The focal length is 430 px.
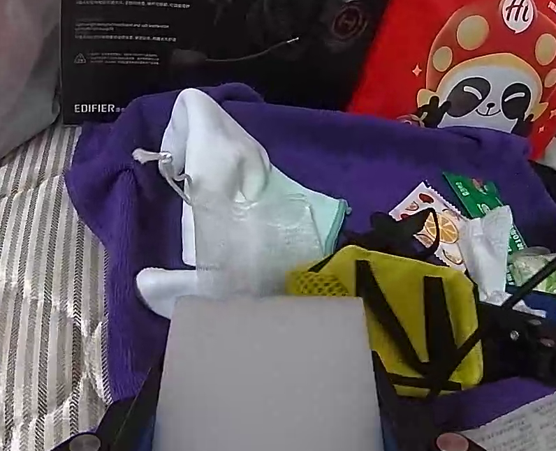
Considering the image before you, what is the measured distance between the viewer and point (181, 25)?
0.24 meters

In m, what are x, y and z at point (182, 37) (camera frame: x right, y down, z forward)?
(-0.059, -0.120, 0.248)

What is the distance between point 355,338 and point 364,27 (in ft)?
0.77

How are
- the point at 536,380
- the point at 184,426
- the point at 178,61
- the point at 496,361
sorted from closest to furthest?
1. the point at 184,426
2. the point at 536,380
3. the point at 496,361
4. the point at 178,61

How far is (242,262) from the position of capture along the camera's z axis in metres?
0.20

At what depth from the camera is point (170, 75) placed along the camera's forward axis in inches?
10.47

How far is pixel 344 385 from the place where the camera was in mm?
98

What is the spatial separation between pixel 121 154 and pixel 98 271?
0.06m

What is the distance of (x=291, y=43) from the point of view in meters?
0.27

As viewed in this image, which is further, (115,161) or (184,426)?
(115,161)

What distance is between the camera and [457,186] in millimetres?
326

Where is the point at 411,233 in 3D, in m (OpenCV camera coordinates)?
(0.089, 0.005, 0.276)

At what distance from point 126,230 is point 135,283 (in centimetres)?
2.8

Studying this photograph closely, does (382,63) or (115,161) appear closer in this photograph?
(115,161)

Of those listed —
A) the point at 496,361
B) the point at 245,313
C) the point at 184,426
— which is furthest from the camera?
the point at 496,361

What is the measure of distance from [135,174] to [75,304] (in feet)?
0.24

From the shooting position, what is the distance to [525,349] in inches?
6.83

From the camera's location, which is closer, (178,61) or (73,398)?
(73,398)

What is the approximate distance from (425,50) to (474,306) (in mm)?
186

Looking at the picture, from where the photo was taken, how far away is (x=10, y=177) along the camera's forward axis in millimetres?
232

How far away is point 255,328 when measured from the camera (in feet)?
0.36

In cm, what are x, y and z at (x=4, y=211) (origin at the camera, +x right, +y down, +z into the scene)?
(-16.1, -1.0, 21.6)

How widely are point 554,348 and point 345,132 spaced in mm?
202
